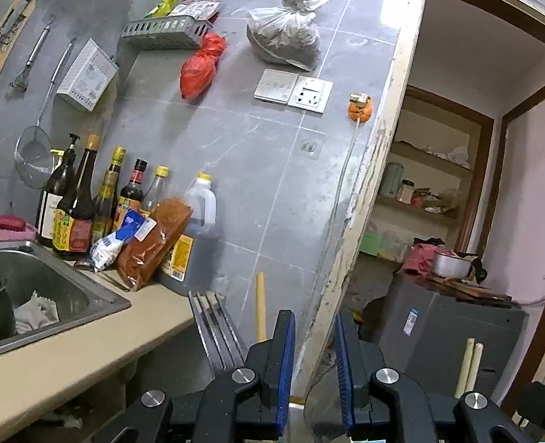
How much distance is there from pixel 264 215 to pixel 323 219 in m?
0.129

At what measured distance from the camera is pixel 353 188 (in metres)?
0.622

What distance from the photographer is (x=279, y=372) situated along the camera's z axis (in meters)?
0.079

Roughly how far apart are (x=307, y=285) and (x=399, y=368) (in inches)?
25.56

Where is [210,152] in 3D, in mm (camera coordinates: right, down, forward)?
(-151, -165, 686)

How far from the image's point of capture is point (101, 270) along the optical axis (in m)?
0.546

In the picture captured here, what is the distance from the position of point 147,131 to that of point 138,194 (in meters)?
0.185

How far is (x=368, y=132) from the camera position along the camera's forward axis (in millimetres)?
617

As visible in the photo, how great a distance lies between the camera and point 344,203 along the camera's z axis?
0.623 m

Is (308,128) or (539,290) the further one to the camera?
(539,290)

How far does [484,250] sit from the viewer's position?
4.807ft

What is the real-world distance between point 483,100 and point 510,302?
5.025 ft

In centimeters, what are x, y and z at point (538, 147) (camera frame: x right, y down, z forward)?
(134.2, -42.4, 102.2)

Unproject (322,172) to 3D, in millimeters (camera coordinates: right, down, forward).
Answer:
(106, -107, 631)

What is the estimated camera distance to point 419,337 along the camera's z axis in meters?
0.889

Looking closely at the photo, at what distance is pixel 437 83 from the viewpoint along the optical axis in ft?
5.649

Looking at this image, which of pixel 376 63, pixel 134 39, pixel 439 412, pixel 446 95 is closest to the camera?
pixel 439 412

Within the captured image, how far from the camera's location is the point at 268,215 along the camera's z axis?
2.139 ft

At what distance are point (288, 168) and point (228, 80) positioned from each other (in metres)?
0.289

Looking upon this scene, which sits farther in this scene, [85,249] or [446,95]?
[446,95]

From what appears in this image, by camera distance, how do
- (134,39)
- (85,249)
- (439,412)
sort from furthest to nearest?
(134,39)
(85,249)
(439,412)

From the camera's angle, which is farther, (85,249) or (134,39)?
(134,39)

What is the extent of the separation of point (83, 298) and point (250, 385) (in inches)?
19.27
